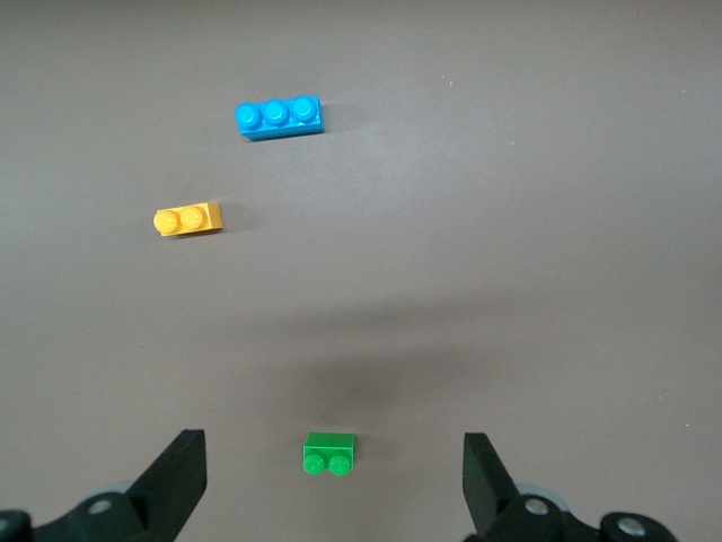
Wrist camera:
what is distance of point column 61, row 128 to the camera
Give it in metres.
0.537
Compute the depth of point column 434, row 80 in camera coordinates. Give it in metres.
0.518
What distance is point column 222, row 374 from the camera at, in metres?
0.573
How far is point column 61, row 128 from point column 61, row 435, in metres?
0.406
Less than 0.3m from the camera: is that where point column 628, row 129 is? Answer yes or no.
No.
